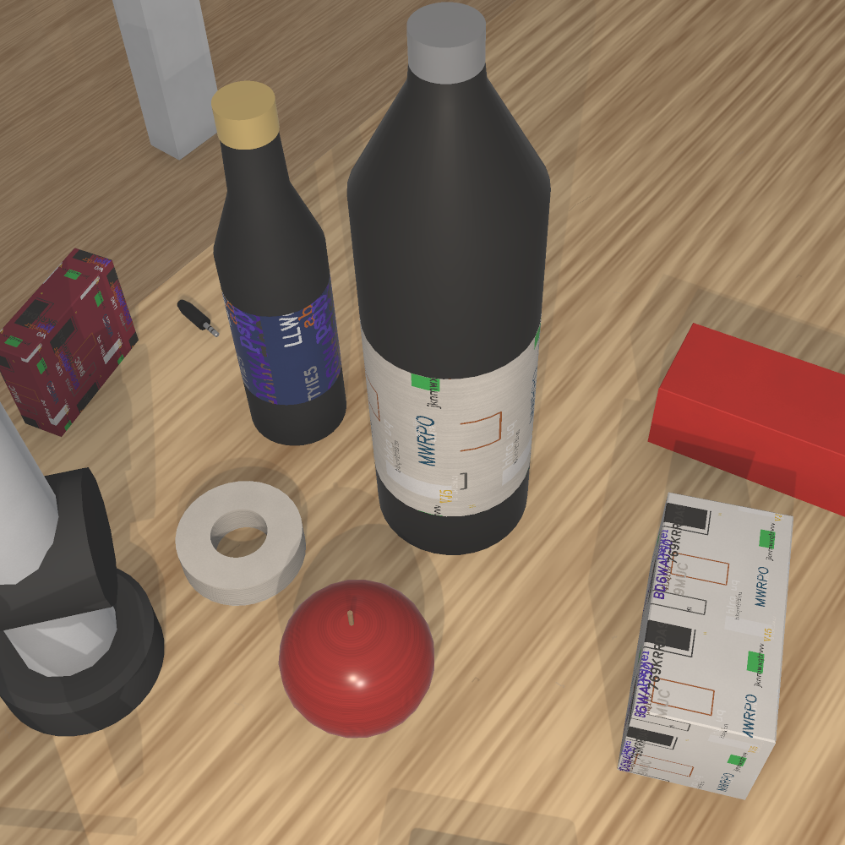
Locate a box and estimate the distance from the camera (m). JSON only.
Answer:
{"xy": [710, 647], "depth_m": 0.536}

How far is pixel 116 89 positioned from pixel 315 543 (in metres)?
1.906

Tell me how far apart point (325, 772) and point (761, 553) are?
243 millimetres

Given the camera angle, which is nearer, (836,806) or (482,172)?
(482,172)

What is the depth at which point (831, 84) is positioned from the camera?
2.985 ft

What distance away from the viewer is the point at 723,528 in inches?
22.68

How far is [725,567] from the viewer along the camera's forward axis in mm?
562

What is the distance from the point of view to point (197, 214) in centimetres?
209.2

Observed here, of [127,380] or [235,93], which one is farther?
[127,380]

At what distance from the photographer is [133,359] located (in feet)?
2.469

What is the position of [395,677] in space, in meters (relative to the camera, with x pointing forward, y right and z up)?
(0.545, -0.013, -0.120)

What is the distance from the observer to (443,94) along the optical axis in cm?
44.3

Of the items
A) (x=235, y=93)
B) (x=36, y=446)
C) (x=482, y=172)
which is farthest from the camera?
(x=36, y=446)

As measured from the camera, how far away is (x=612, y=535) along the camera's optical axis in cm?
66.0

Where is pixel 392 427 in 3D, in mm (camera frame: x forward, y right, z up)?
(581, -15, -3)

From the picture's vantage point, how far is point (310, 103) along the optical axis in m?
2.282

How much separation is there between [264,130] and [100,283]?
0.680 ft

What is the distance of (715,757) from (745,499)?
18.3cm
